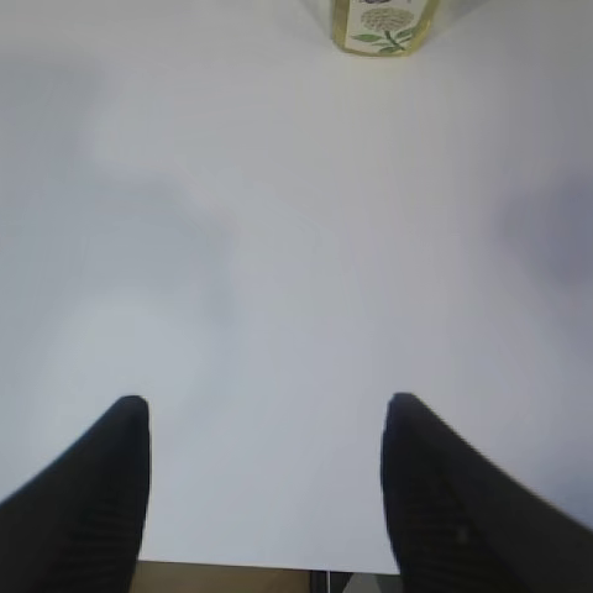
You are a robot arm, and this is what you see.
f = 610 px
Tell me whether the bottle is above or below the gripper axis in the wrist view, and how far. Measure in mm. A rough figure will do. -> up 81 millimetres
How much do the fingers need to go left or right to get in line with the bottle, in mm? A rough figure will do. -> right 63 millimetres
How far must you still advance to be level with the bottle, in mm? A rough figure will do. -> about 279 millimetres
